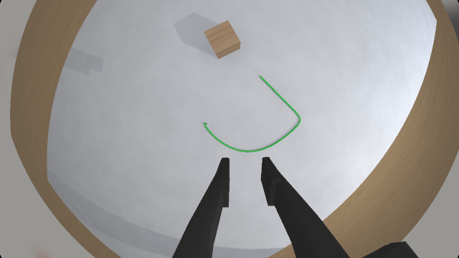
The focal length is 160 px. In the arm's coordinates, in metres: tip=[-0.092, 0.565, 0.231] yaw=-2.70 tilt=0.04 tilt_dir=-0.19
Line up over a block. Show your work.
Block: pixel (223, 39)
Going straight down, the gripper lands at: (241, 126)
Gap right in the image ≈ -0.027 m
Gap up in the image ≈ 0.144 m
Image right, in the arm's axes = (cos(yaw), sin(yaw)) = (cos(-2.70), sin(-2.70)) = (-0.904, -0.427)
Image up, in the arm's axes = (-sin(yaw), cos(yaw)) = (0.427, -0.904)
Move = gap right × image right + gap up × image up = -0.027 × (-0.904, -0.427) + 0.144 × (0.427, -0.904) = (0.086, -0.119) m
Goal = tip + move = (-0.092, 0.565) + (0.086, -0.119) = (-0.006, 0.446) m
Length of the move = √(0.086² + (-0.119)²) = 0.147 m
Lined up before moving (within 0.02 m)? 0.147 ≥ 0.02, so no
